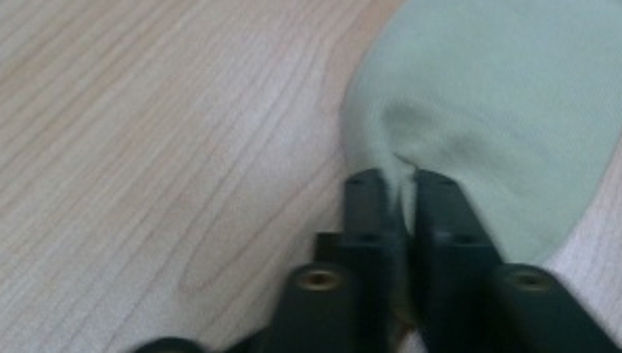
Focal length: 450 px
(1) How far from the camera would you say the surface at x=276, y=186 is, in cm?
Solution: 11.9 centimetres
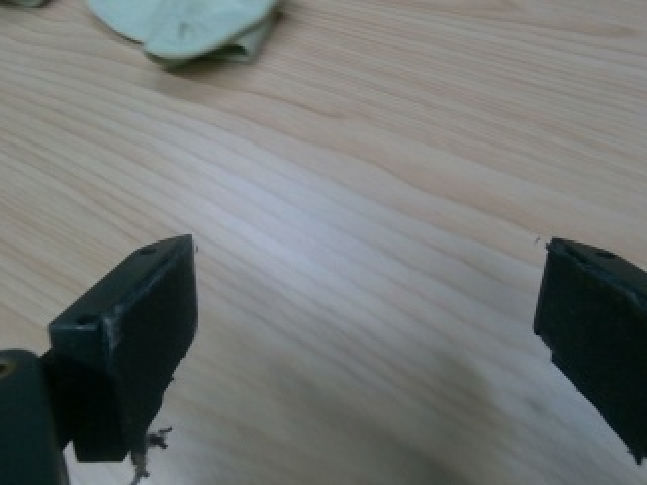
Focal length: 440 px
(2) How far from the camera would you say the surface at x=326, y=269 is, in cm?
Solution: 13.9 centimetres
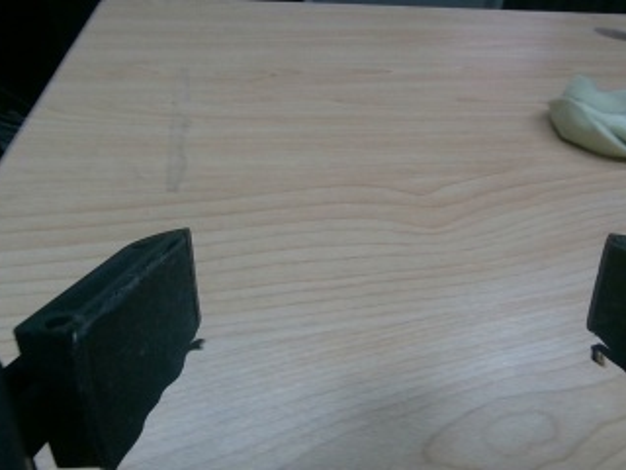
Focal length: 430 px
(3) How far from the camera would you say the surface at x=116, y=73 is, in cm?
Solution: 31.1 centimetres
